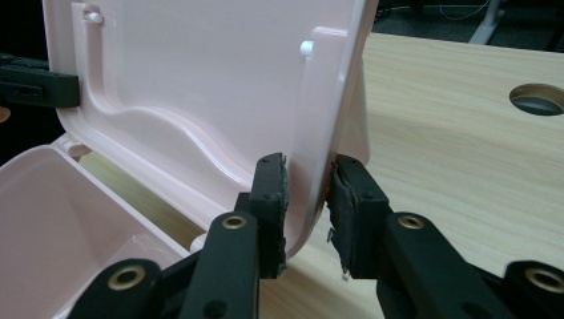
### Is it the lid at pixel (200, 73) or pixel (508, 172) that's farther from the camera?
Pixel (508, 172) lies farther out.

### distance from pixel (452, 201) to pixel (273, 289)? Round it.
About 16 centimetres.

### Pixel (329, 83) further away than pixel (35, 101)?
No.

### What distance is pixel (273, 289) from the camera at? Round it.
Its depth is about 23 centimetres.

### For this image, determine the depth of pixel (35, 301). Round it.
23 centimetres, roughly.

